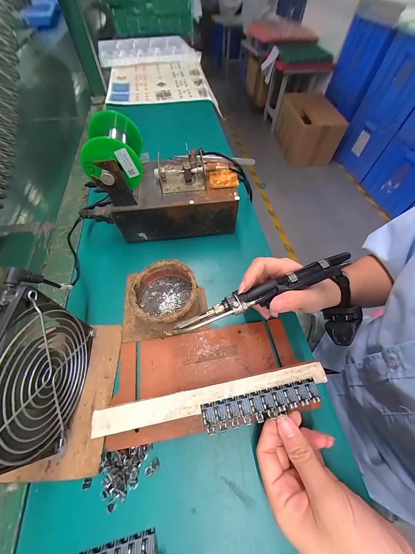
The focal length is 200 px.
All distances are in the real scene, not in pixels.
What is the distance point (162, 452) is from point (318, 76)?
2.748 meters

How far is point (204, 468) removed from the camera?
194mm

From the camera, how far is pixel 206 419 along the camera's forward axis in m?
0.180

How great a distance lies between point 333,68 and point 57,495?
2.857 m

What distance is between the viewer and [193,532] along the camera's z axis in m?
0.173

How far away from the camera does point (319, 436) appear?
17.5 centimetres

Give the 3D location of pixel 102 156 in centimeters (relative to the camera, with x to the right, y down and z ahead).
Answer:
(-12.4, -14.2, 24.2)

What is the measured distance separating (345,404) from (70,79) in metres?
1.820

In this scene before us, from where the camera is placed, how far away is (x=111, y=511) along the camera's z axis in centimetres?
17.8

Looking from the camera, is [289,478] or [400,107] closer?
[289,478]

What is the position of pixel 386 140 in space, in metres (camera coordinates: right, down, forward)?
(1.234, -0.938, 1.411)

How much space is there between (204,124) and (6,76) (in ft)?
1.443

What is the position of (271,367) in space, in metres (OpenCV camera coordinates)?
(0.072, 0.103, 0.233)

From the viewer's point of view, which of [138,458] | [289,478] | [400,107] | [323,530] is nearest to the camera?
[323,530]

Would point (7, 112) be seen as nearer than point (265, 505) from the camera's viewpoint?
No

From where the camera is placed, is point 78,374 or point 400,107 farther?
point 400,107

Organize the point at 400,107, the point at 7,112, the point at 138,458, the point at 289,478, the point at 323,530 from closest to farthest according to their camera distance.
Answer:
1. the point at 323,530
2. the point at 289,478
3. the point at 138,458
4. the point at 7,112
5. the point at 400,107

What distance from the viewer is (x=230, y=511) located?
18.0cm

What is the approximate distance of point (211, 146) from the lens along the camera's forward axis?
0.712 metres

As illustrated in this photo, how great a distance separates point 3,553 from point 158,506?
12.6cm

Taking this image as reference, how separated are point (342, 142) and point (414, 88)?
0.504 metres

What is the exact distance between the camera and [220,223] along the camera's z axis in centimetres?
32.2

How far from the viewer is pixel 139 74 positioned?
98.8 cm
